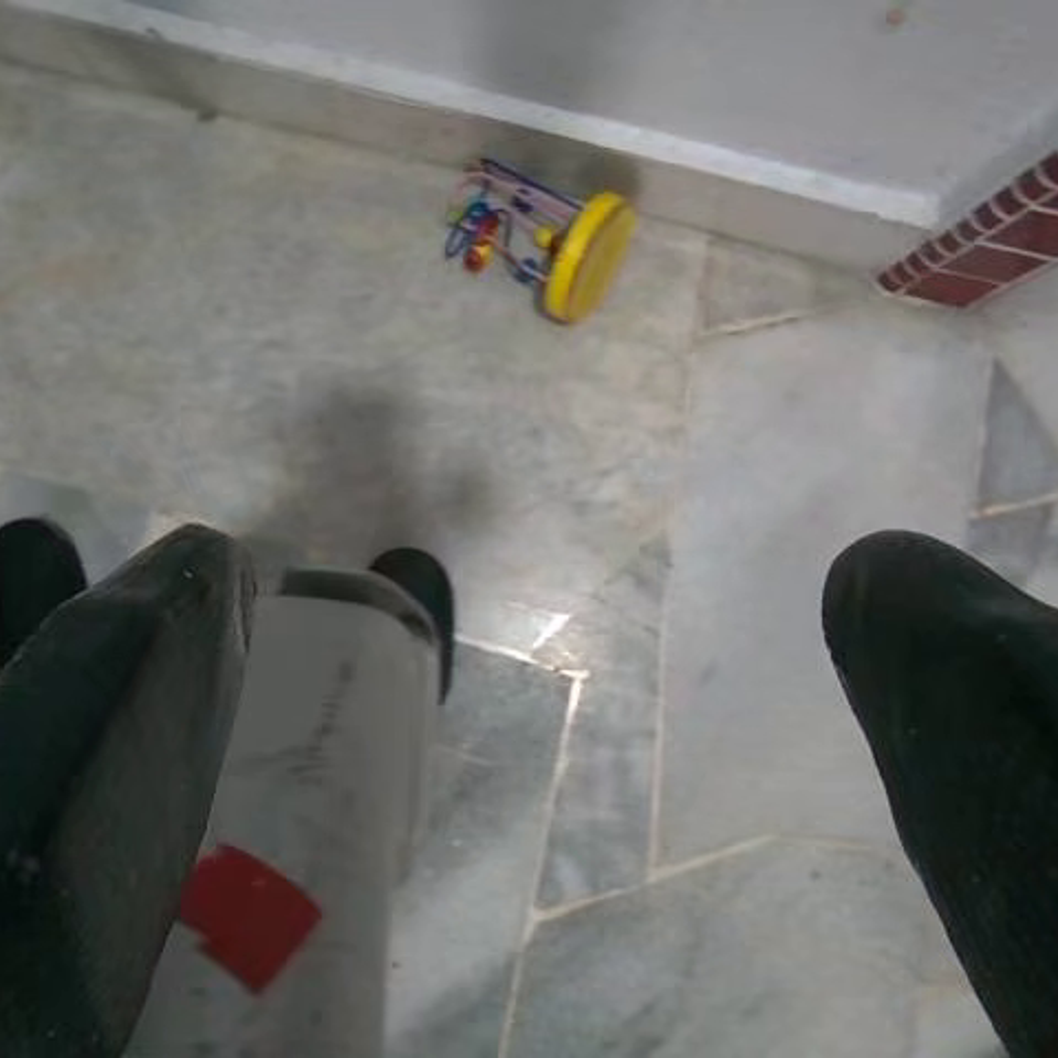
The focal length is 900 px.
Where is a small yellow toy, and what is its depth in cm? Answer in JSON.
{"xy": [578, 236], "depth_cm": 55.1}
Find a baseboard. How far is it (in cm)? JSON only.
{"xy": [754, 199], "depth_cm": 57.5}
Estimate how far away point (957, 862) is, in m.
0.077
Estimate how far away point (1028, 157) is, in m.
0.468
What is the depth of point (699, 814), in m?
0.622
